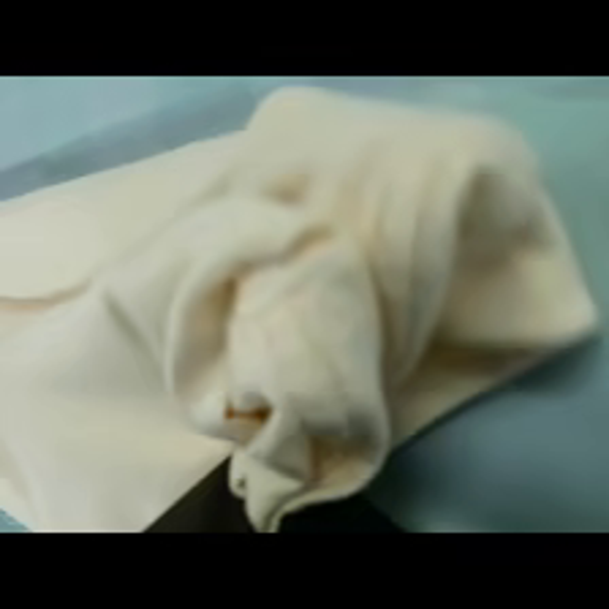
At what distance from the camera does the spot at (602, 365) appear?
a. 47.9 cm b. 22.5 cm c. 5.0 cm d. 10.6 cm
d

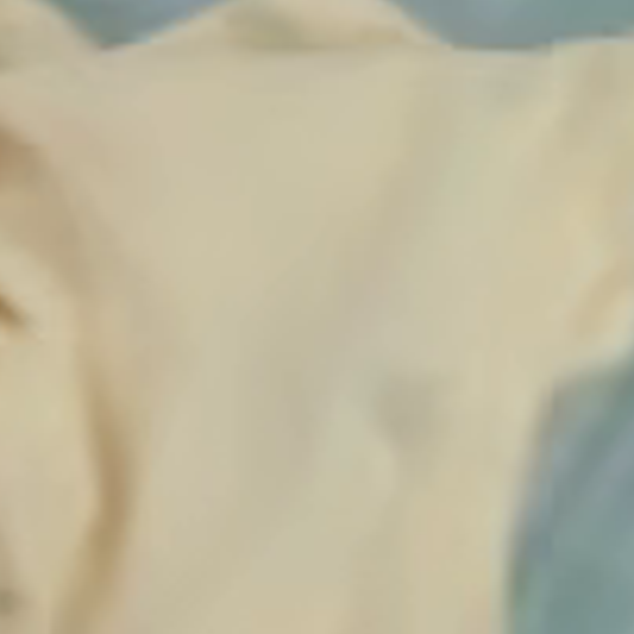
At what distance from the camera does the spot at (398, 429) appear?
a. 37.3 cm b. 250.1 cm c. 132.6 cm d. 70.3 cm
a

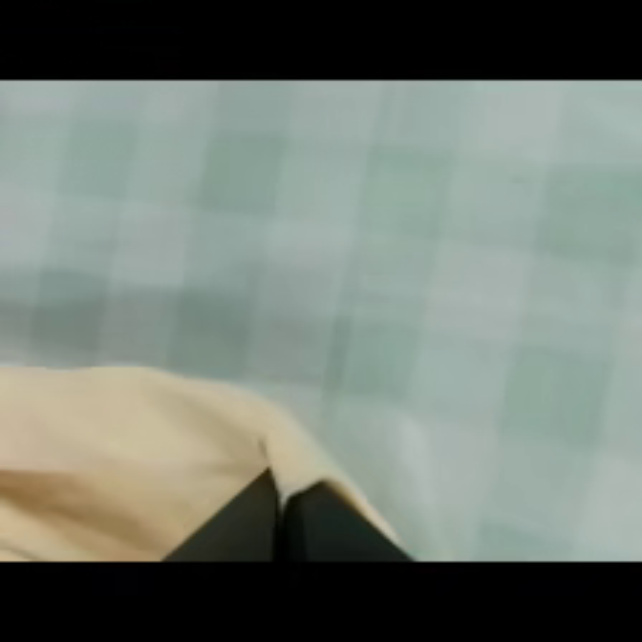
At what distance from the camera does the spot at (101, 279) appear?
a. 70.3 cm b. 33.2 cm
b

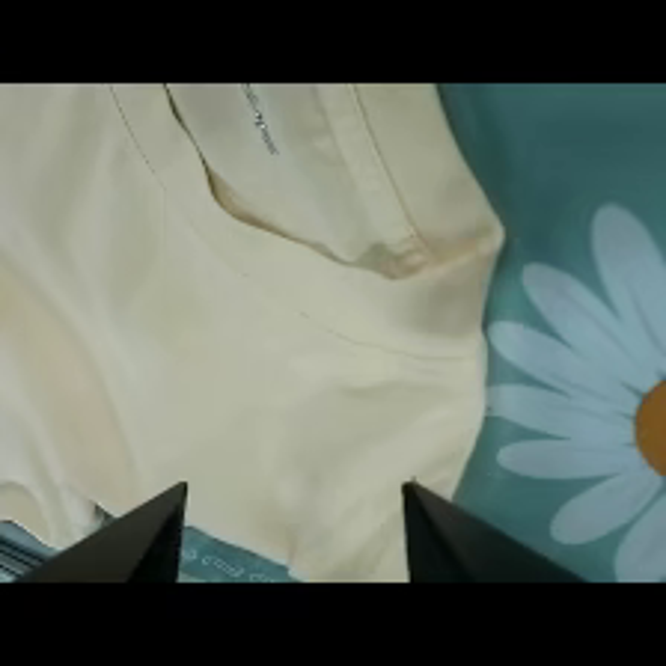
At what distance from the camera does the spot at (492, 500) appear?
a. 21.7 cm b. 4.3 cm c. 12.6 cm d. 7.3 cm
a

